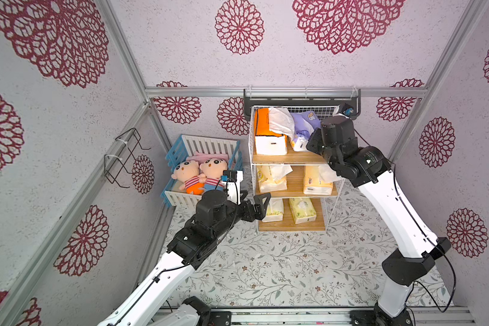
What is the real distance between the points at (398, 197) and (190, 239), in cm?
44.9
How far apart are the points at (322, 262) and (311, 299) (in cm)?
14.5
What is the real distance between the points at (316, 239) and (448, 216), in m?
0.517
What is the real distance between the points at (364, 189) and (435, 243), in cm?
17.0
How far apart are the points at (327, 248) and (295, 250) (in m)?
0.134
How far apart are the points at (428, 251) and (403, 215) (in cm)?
8.4
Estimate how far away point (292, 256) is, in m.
0.913
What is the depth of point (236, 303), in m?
0.799
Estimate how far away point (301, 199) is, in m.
1.012
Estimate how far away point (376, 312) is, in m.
0.687
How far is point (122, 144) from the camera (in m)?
0.793
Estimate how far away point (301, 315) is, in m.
0.783
